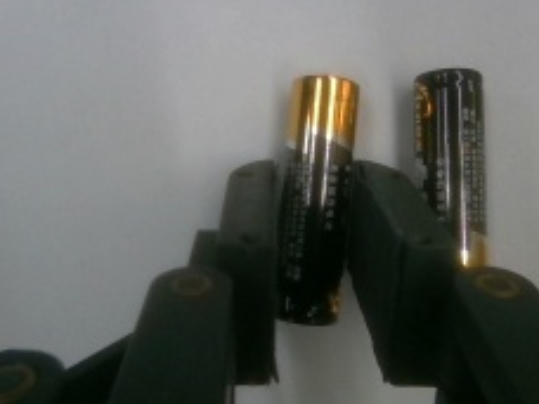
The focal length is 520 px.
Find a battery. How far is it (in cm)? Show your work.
Pixel: (317, 159)
Opposite edges: (305, 322), (324, 77)
Apparent size = √((324 - 305)² + (322 - 77)²) = 246 px
Actual size ≈ 4.2 cm
Distance from the camera = focal length × actual size / apparent size = 520 × 4.2 / 246 = 8.9 cm
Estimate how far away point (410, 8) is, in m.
0.115
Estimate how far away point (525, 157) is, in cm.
11.4
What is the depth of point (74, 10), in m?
0.113
